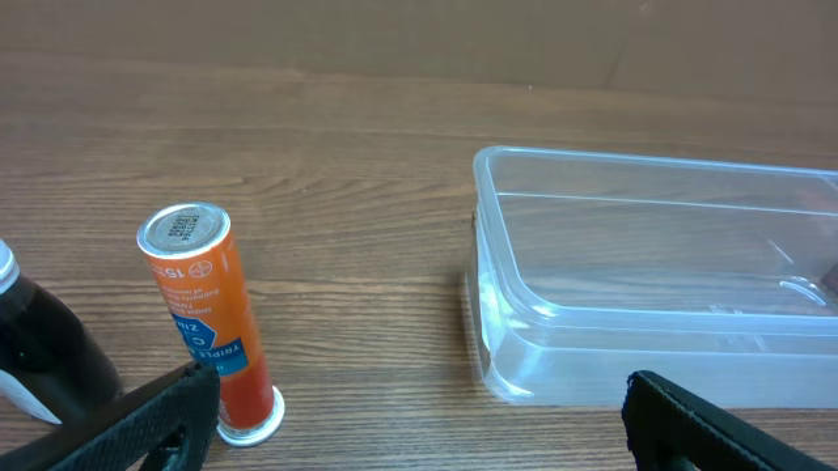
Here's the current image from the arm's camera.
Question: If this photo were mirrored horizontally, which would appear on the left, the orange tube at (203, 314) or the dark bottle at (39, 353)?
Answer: The orange tube

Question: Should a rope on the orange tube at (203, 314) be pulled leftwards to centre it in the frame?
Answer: No

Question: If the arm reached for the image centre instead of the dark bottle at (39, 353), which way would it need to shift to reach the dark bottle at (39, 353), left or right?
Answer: Left

